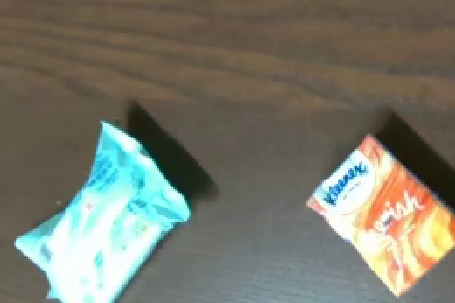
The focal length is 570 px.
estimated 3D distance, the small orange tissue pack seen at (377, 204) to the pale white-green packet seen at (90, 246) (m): 0.185
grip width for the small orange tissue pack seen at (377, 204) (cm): 4.7
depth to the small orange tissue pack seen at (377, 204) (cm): 29.5
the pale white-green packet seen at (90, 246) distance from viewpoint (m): 0.368
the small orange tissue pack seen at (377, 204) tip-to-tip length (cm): 6.9
